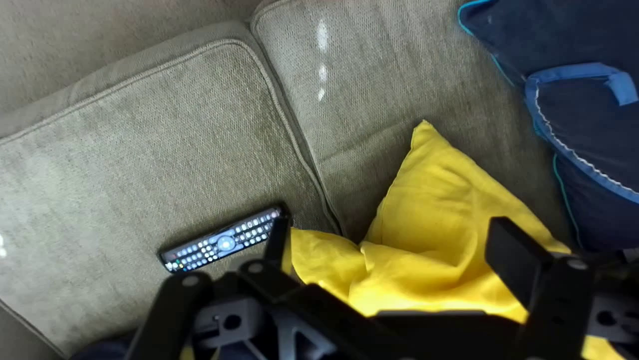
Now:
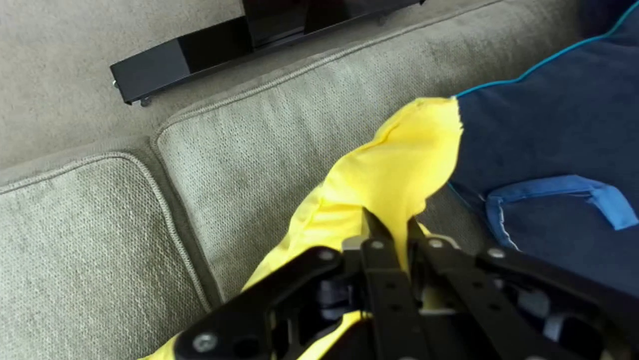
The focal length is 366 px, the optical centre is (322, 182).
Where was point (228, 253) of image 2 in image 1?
[317, 120]
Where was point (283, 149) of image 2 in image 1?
[362, 35]
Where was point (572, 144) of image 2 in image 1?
[604, 37]
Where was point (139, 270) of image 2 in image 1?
[255, 132]
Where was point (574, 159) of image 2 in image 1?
[602, 49]
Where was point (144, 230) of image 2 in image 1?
[257, 102]
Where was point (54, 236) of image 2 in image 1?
[195, 106]
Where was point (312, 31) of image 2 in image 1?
out of view
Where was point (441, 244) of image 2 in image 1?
on the gripper
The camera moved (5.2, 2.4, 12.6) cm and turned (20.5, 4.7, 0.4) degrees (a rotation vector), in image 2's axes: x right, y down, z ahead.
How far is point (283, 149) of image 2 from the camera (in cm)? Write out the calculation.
Same point in image 1: (362, 35)
Lens distortion: small
With the camera's turn undone = (362, 35) rotated by (-20.5, -4.7, -0.4) degrees = (329, 173)
Parallax in x = 329 - 283 = 46 px
Pixels from centre = 329 - 322 = 7 px
Depth = (focal length * move right - pixels from centre * move ahead) / parallax = (366 * 5.2 - 7 * 12.6) / 46 = (1903.2 - 88.2) / 46 = 1815 / 46 = 39.5 cm
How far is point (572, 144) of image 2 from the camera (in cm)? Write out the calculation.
Same point in image 1: (604, 37)
Lens distortion: small
With the camera's turn undone = (604, 37) rotated by (-20.5, -4.7, -0.4) degrees = (542, 177)
Parallax in y = 177 - 144 = 33 px
Pixels from centre = 177 - 182 = -5 px
Depth = (focal length * move down - pixels from centre * move ahead) / parallax = (366 * 2.4 - (-5) * 12.6) / 33 = (878.4 - (-63)) / 33 = 941.4 / 33 = 28.5 cm
